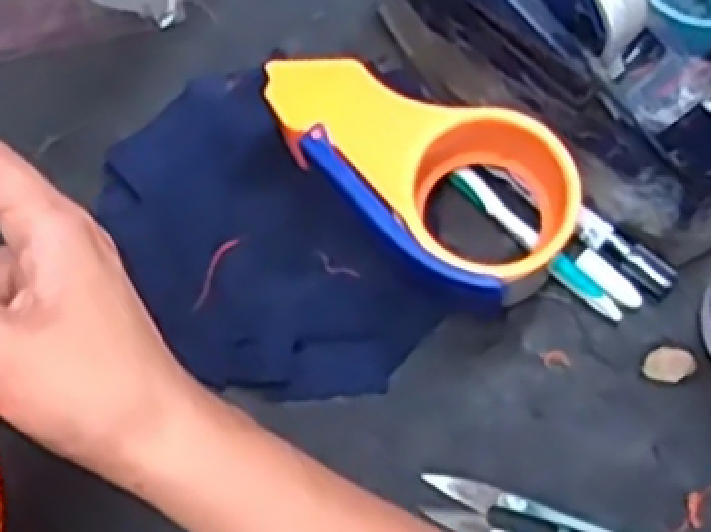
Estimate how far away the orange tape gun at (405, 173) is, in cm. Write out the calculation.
Endpoints: (277, 60), (534, 293)
Actual size: about 16.1 cm
Size in pixels = sqrt((534 - 277)^2 + (293 - 60)^2) = 347 px
Focal length: about 1120 px
Depth = focal length * actual size / size in pixels = 1120 * 16.1 / 347 = 52.0 cm
